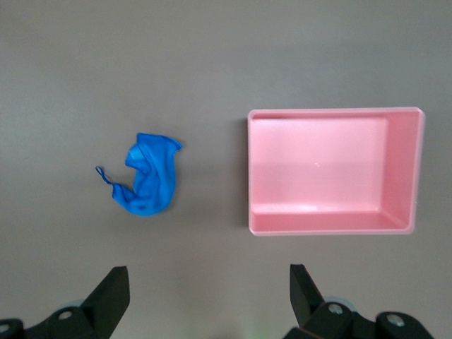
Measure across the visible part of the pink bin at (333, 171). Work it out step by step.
Real size ≈ 33.0 cm
Opposite edges: (249, 172), (418, 170)
Size in the image = √((418 - 249)² + (172 - 170)²) = 169 px
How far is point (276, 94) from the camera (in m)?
0.59
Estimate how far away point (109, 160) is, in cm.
62.3
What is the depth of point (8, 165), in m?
0.63
